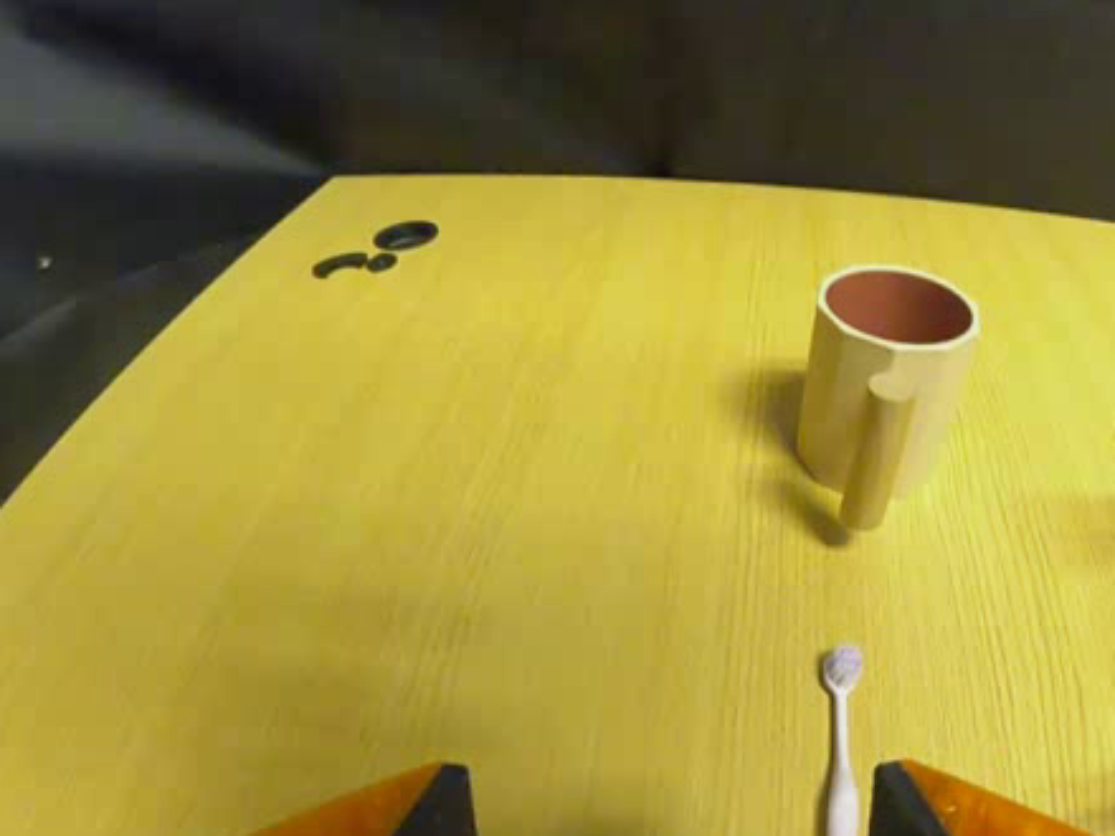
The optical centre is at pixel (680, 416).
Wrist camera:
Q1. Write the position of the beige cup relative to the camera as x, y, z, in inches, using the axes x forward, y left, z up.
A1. [13.2, -3.0, -0.4]

